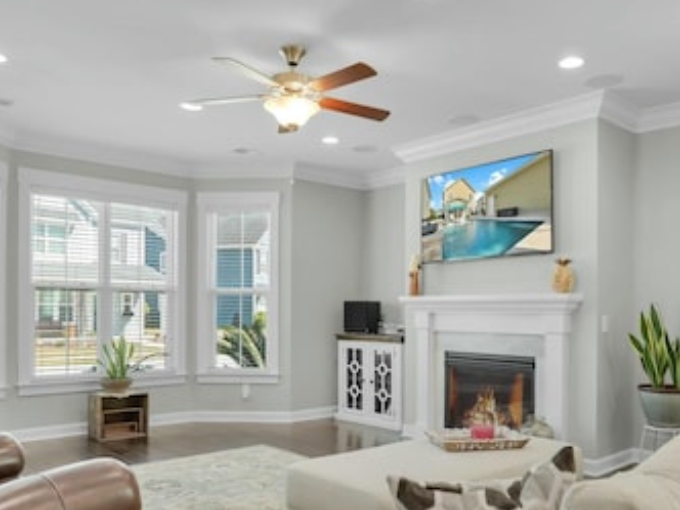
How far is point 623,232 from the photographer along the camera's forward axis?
470 centimetres

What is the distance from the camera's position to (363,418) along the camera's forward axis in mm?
6366

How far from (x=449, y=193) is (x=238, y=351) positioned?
2803 mm

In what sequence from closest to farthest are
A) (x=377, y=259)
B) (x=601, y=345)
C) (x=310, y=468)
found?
(x=310, y=468) < (x=601, y=345) < (x=377, y=259)

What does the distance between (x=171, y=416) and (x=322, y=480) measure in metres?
4.17

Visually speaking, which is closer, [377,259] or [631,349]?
[631,349]

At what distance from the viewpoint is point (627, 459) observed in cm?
455

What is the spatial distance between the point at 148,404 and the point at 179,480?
1.86 metres

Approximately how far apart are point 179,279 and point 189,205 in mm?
766

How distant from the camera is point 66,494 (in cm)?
186

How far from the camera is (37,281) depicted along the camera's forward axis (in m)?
5.88

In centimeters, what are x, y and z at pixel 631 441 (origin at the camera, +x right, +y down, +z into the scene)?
(220, 140, 462)

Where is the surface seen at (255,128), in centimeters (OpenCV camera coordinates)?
(-68, -103, 551)

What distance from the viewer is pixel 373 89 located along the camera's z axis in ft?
14.6

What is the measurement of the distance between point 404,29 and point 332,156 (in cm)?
294

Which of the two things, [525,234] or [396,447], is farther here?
[525,234]

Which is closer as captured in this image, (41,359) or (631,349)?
(631,349)

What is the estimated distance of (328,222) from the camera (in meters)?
7.02

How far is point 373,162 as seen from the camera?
262 inches

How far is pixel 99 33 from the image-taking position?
3739mm

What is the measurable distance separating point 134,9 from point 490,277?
124 inches

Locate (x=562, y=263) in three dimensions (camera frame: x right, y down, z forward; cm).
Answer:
(159, 6, 453)

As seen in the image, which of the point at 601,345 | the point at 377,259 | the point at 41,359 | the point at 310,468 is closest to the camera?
the point at 310,468
